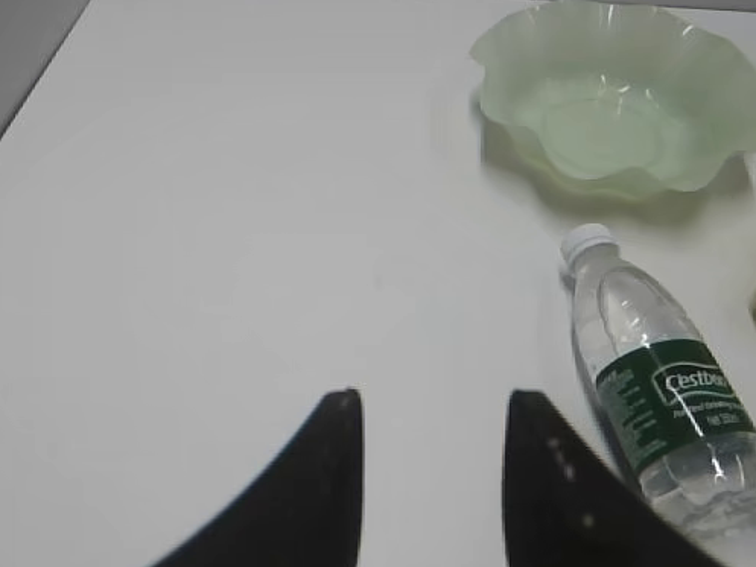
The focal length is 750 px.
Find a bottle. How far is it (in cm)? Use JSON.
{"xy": [697, 455], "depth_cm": 34.3}
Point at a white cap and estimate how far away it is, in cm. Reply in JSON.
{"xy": [583, 237], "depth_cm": 45.1}
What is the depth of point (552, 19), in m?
0.585
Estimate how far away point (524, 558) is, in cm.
10.2
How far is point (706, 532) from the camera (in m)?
0.362
